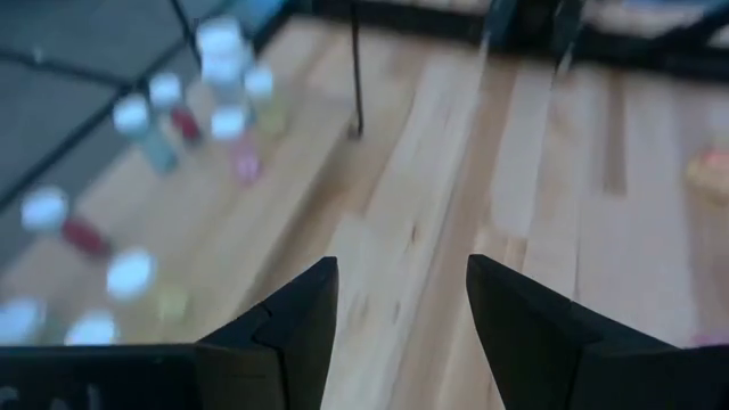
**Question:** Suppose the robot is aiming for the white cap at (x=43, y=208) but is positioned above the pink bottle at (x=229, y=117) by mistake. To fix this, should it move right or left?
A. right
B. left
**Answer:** B.

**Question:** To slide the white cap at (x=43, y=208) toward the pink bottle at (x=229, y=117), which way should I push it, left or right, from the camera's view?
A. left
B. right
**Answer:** B.

